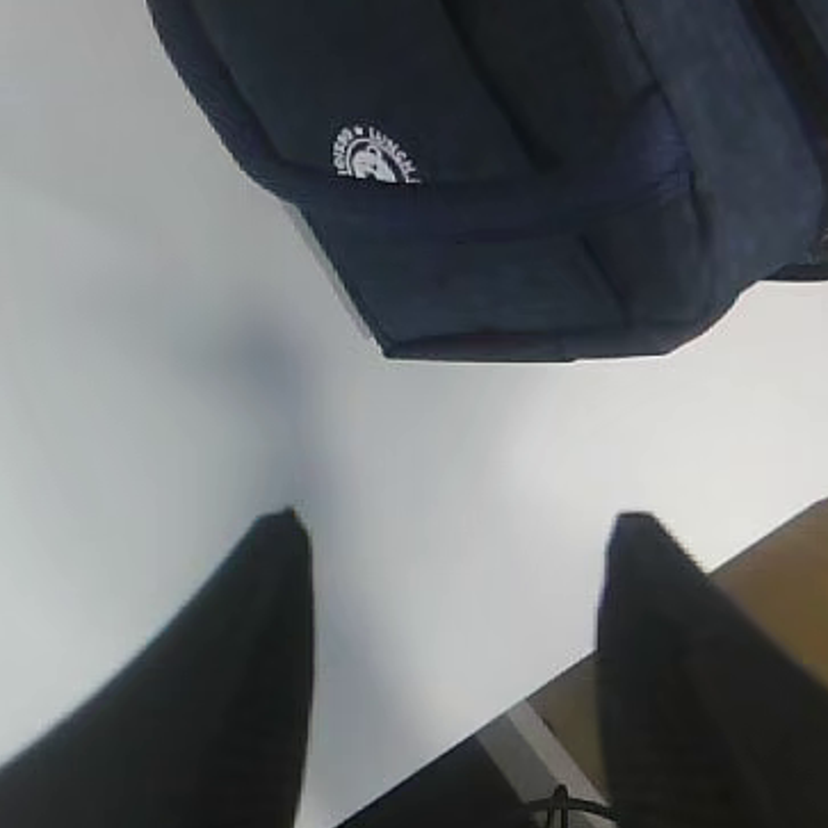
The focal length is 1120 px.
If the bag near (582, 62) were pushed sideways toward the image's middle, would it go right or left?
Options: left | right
left
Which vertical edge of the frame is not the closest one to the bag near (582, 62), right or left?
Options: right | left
left
